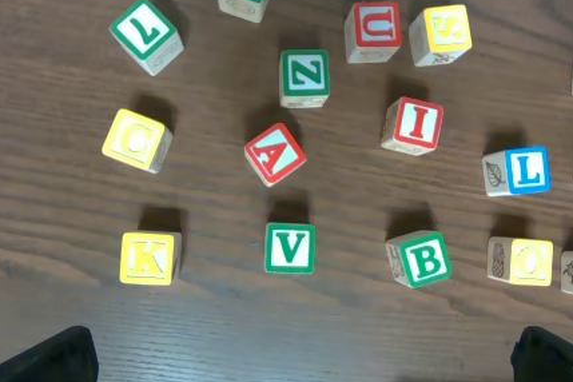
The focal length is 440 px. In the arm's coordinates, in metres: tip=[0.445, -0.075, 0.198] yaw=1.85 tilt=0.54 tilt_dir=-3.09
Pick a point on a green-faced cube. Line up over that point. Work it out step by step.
Green-faced cube: pixel (305, 70)
Going straight down, the gripper lands at: (259, 268)
Offset right in the image ~ 0.026 m
Offset up in the image ~ 0.127 m
Image right, in the arm's axes = (cos(yaw), sin(yaw)) = (cos(1.85), sin(1.85)) = (-0.276, 0.961)
Image up, in the arm's axes = (-sin(yaw), cos(yaw)) = (-0.961, -0.276)
Move = offset right * image right + offset up * image up = 0.026 * (-0.276, 0.961) + 0.127 * (-0.961, -0.276) = (-0.129, -0.010) m
Target = tip + move = (0.445, -0.075) + (-0.129, -0.010) = (0.316, -0.085) m
Distance to move = sqrt((-0.129)**2 + (-0.010)**2) = 0.129 m
Lined up before moving (within 0.02 m)? 0.129 >= 0.02, so no
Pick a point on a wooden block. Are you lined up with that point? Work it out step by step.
Wooden block: pixel (144, 32)
Going straight down, the gripper lands at: (259, 268)
Offset right in the image ~ -0.074 m
Offset up in the image ~ 0.146 m
Image right, in the arm's axes = (cos(yaw), sin(yaw)) = (cos(1.85), sin(1.85)) = (-0.276, 0.961)
Image up, in the arm's axes = (-sin(yaw), cos(yaw)) = (-0.961, -0.276)
Move = offset right * image right + offset up * image up = -0.074 * (-0.276, 0.961) + 0.146 * (-0.961, -0.276) = (-0.120, -0.111) m
Target = tip + move = (0.445, -0.075) + (-0.120, -0.111) = (0.325, -0.186) m
Distance to move = sqrt((-0.120)**2 + (-0.111)**2) = 0.163 m
Lined up (within 0.02 m)? 0.163 >= 0.02, so no
